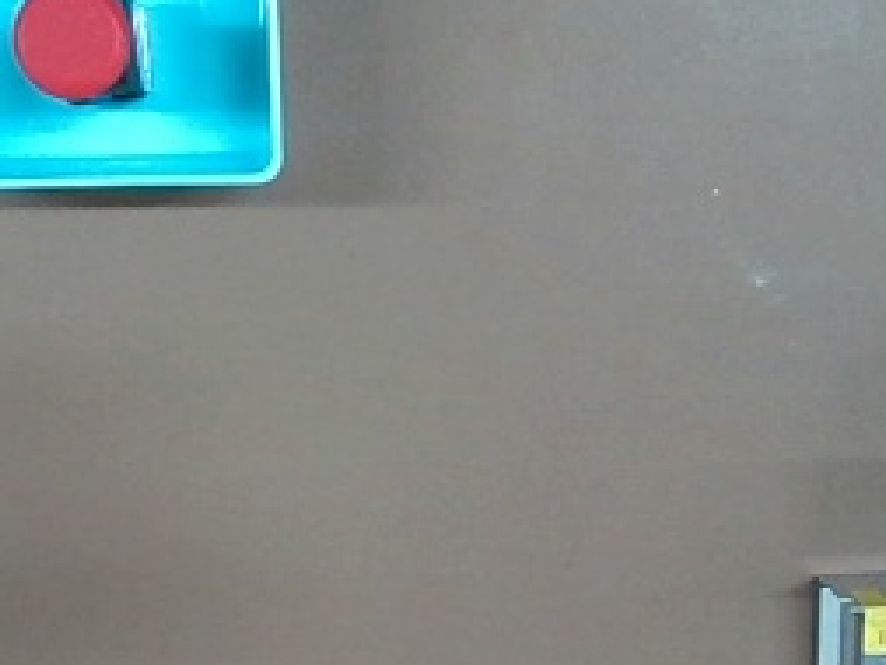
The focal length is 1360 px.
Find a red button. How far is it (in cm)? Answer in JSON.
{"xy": [71, 33], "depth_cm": 44.2}
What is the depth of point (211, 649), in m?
0.566
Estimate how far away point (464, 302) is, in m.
0.532
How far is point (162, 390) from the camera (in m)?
0.544
